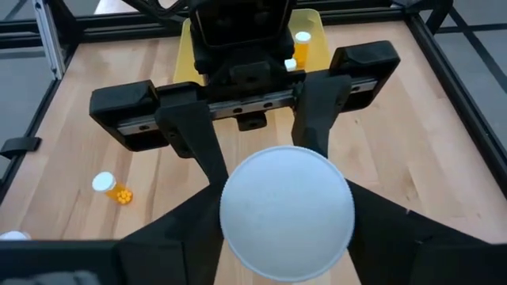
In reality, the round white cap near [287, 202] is 0.044m wide.
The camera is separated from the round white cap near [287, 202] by 0.084m.
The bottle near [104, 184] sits 0.320m from the camera.
